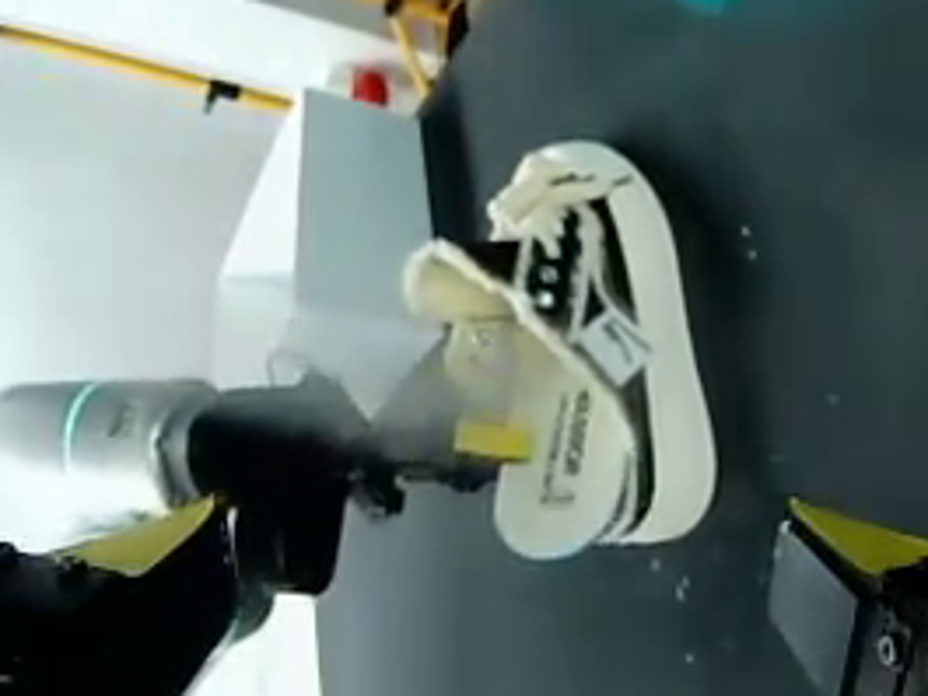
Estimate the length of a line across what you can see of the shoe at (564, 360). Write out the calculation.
Real size ≈ 12.4 cm
Edge pixels: (472, 398), (684, 313)
Size in the image = √((684 - 472)² + (398 - 313)²) = 228 px
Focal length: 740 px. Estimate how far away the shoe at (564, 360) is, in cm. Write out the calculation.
Distance = focal length × real size / size in the image = 740 × 12.4 / 228 = 40.2 cm
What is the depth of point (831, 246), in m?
0.325
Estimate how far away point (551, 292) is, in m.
0.377
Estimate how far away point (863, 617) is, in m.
0.080
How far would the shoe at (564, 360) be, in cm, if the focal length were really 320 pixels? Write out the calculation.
Distance = focal length × real size / size in the image = 320 × 12.4 / 228 = 17.4 cm
